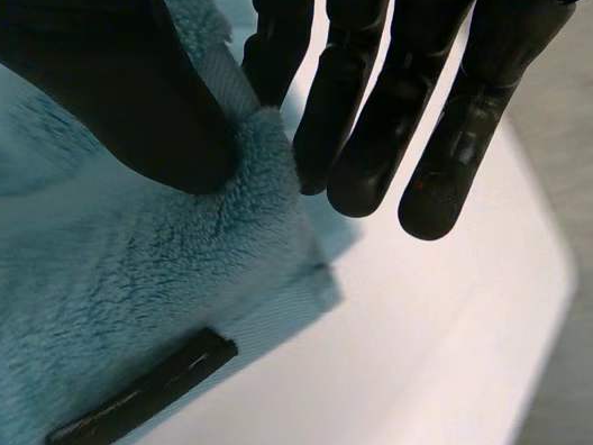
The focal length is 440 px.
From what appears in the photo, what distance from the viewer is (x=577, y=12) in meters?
0.516

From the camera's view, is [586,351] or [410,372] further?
[586,351]

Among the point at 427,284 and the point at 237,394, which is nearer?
the point at 237,394

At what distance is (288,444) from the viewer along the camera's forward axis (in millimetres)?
251

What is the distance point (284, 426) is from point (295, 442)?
0.012 metres

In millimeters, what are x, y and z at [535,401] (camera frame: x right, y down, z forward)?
(404, 303, 742)

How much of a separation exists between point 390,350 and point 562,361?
51.9 centimetres

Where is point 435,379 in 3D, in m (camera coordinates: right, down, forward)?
(0.111, 0.125, 0.351)

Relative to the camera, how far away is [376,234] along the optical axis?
35.1 cm

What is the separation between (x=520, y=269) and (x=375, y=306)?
26.6 centimetres

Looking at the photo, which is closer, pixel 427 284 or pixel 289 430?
pixel 289 430

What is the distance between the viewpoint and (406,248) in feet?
1.217

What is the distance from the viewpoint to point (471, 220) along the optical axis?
0.458m

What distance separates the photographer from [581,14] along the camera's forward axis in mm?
515

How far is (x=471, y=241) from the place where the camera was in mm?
447

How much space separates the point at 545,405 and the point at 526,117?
478mm

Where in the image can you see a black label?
(139,400)

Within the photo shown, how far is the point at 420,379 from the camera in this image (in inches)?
13.37
